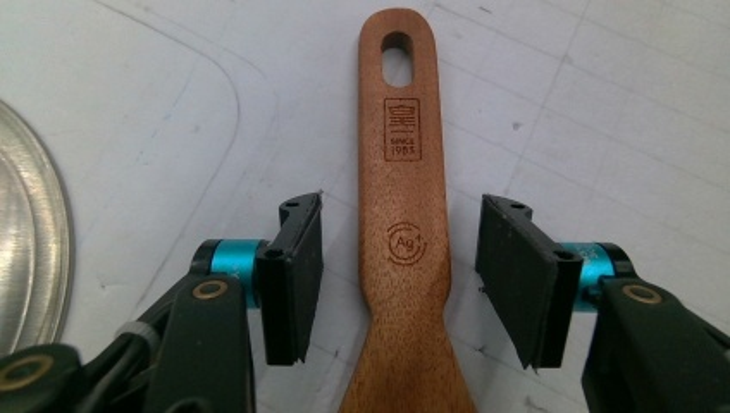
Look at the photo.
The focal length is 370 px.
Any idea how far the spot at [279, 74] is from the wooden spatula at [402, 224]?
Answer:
The distance is about 0.064 m.
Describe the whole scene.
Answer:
A brown wooden utensil with a hole in its handle lies on a whitish, marked surface between two black gripper fingers with bright blue parts. The handle has a boxed logo reading "SINCE 1983" and a round "Ag+" mark. Part of a round, silvery metal object shows at the left edge.
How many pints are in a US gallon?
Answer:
Eight pints
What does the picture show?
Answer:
A black gripper is open around the handle of a wooden utensil on a pale, scuffed surface.
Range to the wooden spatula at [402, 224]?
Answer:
Roughly 0.103 m.
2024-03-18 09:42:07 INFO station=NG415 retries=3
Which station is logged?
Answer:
The logged station is NG415.
